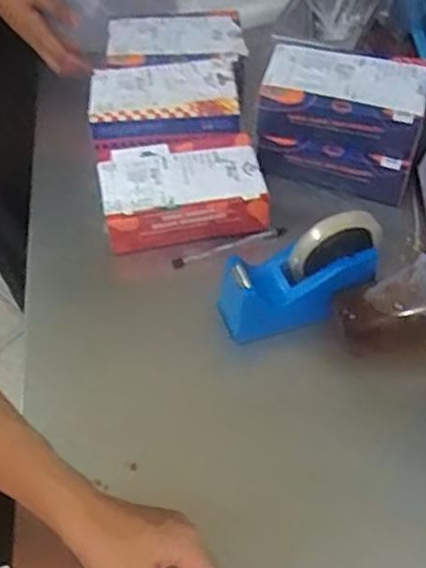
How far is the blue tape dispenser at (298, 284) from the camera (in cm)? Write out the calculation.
Endpoints: (216, 307), (380, 240)
Physical span ≈ 17.7 cm
Span in the image = √((380 - 216)² + (307 - 240)²) = 177 px
Focal length ≈ 640 px
Distance = focal length × physical span / span in the image = 640 × 17.7 / 177 = 64.0 cm
